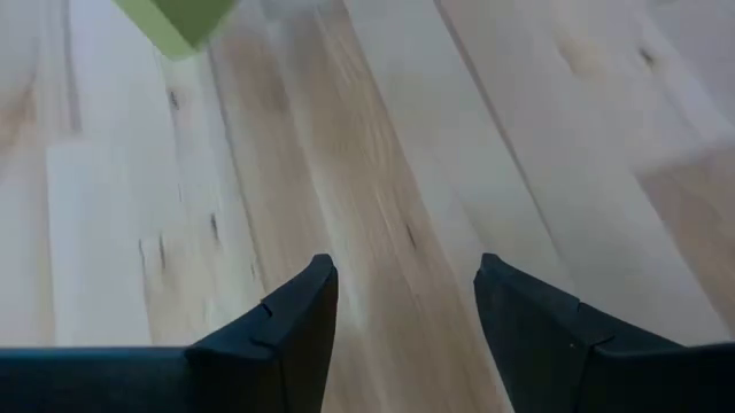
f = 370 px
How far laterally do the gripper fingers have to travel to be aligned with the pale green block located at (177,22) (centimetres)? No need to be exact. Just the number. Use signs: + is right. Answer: -8
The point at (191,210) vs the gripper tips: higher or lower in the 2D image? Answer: Higher.
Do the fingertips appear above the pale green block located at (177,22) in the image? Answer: No.
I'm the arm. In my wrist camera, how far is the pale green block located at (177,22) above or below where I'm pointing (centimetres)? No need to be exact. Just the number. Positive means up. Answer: 7
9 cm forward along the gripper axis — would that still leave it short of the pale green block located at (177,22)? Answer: No.
